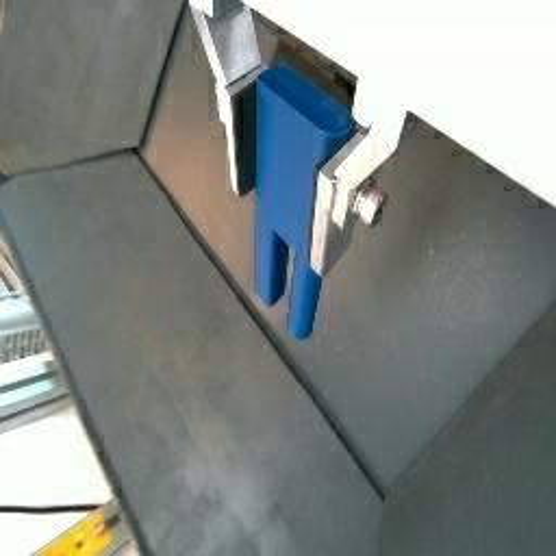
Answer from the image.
Which one is closer to the lens, the spot at pixel (342, 368) or the spot at pixel (137, 272), in this image? spot at pixel (342, 368)
Which one is closer to the lens, the spot at pixel (27, 22) or the spot at pixel (179, 494), in this image? spot at pixel (179, 494)
Which one is closer to the lens, the spot at pixel (207, 274) or the spot at pixel (355, 370), in this image? spot at pixel (355, 370)
So how far away from us is the spot at pixel (48, 487) in this picture, in m? 0.417
How far apart, point to point, are the spot at pixel (355, 370) and the spot at pixel (207, 274), in m? 0.209
Any idea how far the spot at pixel (342, 368) is from the spot at pixel (137, 272), in m? 0.281
